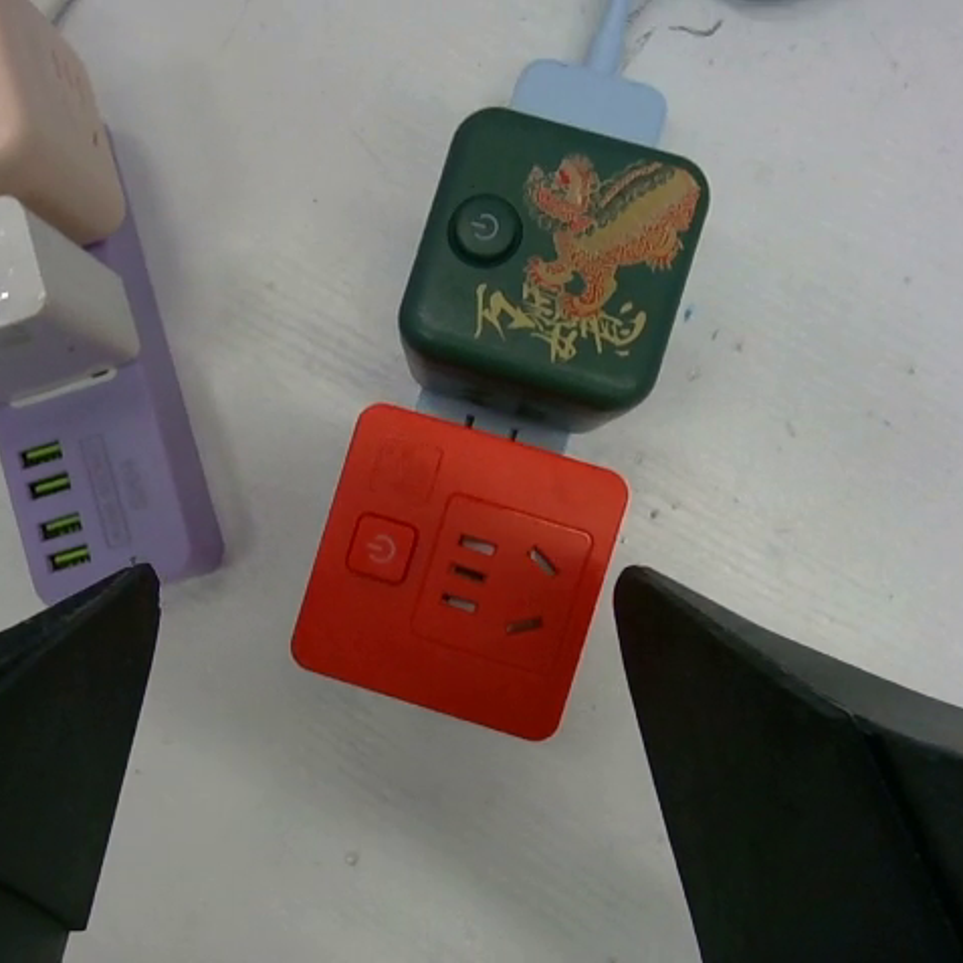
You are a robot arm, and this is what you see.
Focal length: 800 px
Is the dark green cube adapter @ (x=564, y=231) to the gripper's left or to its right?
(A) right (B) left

A

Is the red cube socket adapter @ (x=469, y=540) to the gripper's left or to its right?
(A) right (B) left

A

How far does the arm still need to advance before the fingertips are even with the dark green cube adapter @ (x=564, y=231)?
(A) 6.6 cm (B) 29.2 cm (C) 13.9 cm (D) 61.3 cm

A

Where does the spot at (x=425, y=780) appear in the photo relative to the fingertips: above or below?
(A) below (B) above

A

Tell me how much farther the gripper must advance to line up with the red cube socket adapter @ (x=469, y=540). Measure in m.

0.017 m

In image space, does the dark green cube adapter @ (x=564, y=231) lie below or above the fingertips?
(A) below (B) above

B

